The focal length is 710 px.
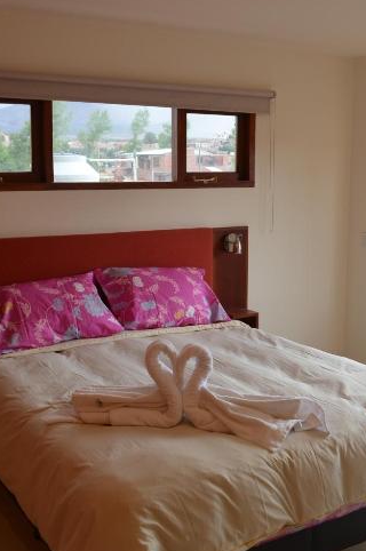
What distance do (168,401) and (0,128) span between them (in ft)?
6.40

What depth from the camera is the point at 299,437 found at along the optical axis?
8.10 ft

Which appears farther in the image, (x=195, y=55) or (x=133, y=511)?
(x=195, y=55)

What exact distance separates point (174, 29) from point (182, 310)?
64.4 inches

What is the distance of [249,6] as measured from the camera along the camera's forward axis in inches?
136

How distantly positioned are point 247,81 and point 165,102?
658 millimetres

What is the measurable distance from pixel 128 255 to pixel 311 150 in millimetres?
1544

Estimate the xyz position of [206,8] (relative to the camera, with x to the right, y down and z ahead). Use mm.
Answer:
(118, -1340, 3541)

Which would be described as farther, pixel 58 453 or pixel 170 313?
pixel 170 313

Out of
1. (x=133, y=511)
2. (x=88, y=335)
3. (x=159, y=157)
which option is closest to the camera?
(x=133, y=511)

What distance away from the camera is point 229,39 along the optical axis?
4317mm

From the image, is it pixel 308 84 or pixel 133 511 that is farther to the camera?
pixel 308 84

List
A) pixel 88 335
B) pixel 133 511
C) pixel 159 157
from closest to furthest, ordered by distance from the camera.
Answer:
pixel 133 511 < pixel 88 335 < pixel 159 157

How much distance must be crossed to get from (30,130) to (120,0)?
2.91ft

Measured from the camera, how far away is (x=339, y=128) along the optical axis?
191 inches

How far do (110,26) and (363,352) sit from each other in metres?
2.78

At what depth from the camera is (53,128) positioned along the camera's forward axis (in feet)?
12.8

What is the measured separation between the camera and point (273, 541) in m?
2.38

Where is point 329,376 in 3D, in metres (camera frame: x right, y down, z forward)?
(0.64, 0.44, 3.07)

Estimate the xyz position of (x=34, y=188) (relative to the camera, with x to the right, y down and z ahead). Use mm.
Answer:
(-797, -473, 3855)

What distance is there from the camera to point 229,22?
3858 mm

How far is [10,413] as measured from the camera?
278cm

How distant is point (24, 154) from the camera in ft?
12.7
